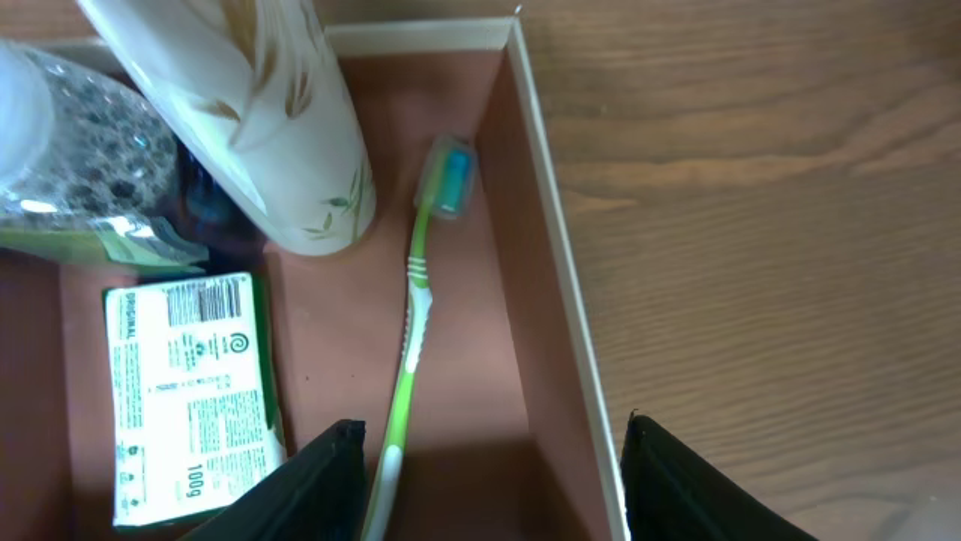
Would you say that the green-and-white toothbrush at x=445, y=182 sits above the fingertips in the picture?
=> Yes.
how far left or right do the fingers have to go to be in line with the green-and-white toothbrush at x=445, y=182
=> 1.8 cm to the left.
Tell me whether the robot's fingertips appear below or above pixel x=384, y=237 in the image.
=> Below.
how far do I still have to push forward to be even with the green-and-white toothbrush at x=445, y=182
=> Approximately 15.8 cm.
